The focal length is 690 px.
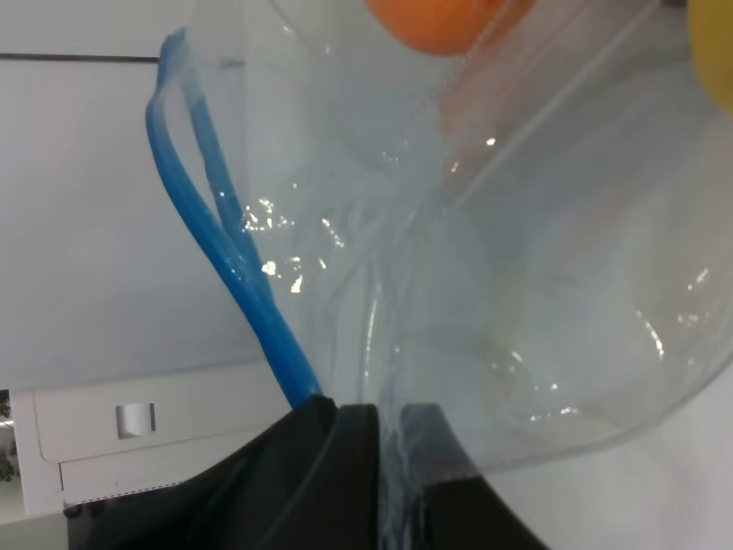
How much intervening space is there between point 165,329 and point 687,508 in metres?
0.756

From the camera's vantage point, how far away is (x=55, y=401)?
39.87 inches

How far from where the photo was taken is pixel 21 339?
850 millimetres

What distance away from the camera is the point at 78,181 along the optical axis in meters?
0.739

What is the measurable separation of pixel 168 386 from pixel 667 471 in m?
0.889

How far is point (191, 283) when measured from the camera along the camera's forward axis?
0.879m

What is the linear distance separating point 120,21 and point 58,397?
1.937 feet

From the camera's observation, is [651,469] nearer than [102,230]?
Yes

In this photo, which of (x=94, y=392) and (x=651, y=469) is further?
(x=94, y=392)

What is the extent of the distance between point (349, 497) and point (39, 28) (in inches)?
26.00

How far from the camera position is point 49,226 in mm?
758

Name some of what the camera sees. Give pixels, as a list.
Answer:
- bag (540,287)

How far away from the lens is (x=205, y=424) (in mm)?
1151

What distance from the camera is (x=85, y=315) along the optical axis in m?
0.859

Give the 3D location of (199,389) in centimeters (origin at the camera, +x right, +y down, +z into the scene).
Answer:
(-25.7, 17.2, 108.5)

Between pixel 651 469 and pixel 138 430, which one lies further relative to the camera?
pixel 138 430

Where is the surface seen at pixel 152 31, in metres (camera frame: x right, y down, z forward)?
(-0.199, -0.234, 0.658)

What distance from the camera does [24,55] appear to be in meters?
0.641
